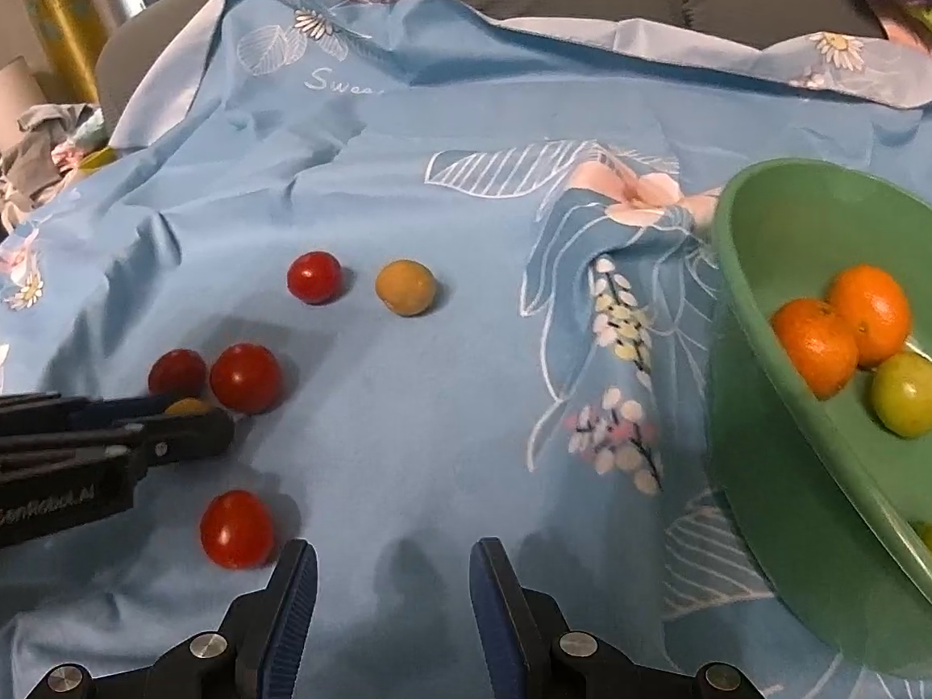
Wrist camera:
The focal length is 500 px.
1. If the red tomato at pixel (236, 531) were dragged vertically to the bottom of the photo, would the bottom-left quarter contain it?
a. yes
b. no
a.
2. The red tomato at pixel (236, 531) would end up on which side, left or right, if the picture were turned through 360°?
a. right
b. left
b.
